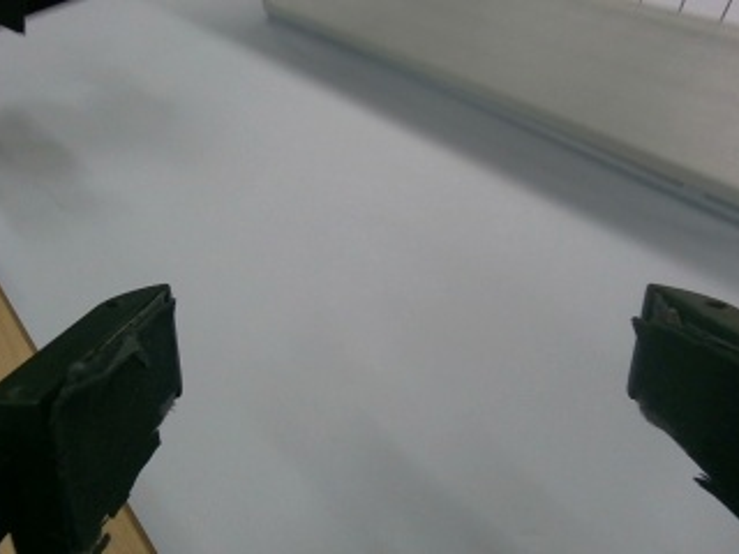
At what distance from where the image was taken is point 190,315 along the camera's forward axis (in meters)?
0.22

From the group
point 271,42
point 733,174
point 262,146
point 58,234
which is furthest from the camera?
point 271,42

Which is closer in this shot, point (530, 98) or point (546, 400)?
point (546, 400)

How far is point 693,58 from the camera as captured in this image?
293mm

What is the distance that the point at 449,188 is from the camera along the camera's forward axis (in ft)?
0.85

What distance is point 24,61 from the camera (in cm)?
38.7

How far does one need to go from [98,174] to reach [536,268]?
0.25 metres

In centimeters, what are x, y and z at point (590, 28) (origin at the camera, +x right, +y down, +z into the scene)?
(14.2, -16.0, 32.4)

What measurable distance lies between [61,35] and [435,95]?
329 millimetres

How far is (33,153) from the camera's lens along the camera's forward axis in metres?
0.31

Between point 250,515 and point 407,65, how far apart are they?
27.2cm

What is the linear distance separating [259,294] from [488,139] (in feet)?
0.51

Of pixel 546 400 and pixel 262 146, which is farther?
pixel 262 146

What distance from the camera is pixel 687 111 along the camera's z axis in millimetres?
260

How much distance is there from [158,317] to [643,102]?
0.911 ft

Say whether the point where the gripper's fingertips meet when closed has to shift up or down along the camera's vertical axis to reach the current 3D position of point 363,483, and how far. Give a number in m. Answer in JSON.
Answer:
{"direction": "down", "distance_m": 0.063}

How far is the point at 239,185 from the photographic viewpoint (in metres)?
0.27

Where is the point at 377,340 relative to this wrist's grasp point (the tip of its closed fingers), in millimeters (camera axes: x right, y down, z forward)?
(-3, 19, 92)

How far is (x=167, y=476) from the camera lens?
0.574 feet

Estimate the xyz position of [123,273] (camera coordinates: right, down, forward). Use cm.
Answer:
(-11.8, -0.2, 23.7)

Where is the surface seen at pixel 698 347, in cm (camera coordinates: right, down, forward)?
(5.0, 1.1, 7.7)

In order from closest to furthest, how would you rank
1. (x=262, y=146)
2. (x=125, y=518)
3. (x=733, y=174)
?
(x=125, y=518) < (x=733, y=174) < (x=262, y=146)

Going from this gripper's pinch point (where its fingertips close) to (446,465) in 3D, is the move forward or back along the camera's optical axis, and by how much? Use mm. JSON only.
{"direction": "forward", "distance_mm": 59}

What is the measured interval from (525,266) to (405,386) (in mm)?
79

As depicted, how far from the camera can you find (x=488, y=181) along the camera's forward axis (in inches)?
10.27

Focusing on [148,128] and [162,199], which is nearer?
[162,199]

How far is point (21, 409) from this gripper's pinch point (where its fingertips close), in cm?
7.4
